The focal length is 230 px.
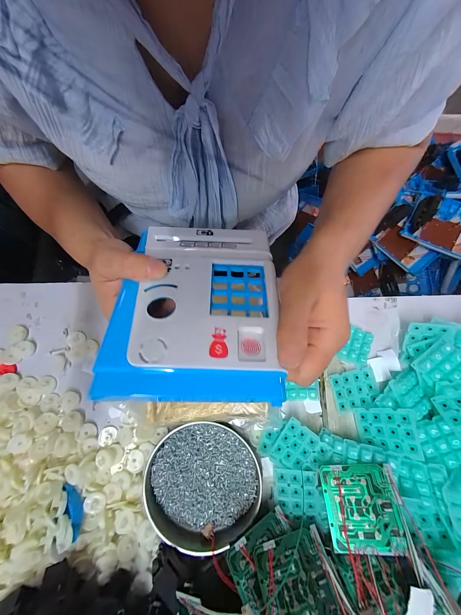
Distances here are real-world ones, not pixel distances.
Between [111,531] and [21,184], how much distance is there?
0.42 meters

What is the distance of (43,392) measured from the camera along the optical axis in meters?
0.31

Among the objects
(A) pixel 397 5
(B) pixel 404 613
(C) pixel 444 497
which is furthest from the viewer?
(C) pixel 444 497

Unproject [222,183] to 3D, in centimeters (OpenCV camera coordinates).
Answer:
(-0.8, -12.0, 22.1)

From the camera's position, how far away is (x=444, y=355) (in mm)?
265

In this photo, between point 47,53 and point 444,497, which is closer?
point 47,53

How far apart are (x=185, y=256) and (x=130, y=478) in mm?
279

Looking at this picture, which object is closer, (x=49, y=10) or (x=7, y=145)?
(x=49, y=10)

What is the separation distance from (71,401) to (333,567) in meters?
0.35

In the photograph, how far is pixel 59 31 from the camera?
0.15 metres

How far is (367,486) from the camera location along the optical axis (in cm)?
24.5

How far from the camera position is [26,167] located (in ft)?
0.87

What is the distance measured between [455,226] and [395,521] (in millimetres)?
634

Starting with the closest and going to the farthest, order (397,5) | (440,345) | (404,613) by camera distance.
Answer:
(397,5) → (404,613) → (440,345)

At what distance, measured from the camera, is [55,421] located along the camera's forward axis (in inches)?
11.69

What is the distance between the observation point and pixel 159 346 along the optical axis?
0.15m

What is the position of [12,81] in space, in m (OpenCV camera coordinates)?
(-0.164, -0.170, 0.172)

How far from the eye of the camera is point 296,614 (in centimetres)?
20.4

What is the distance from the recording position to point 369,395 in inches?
11.46

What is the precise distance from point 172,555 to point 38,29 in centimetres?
46.6

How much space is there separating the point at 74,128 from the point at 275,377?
0.27 meters

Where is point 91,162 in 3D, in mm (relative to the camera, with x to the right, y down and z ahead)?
(-139, -144, 228)

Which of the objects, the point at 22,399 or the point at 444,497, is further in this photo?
the point at 22,399
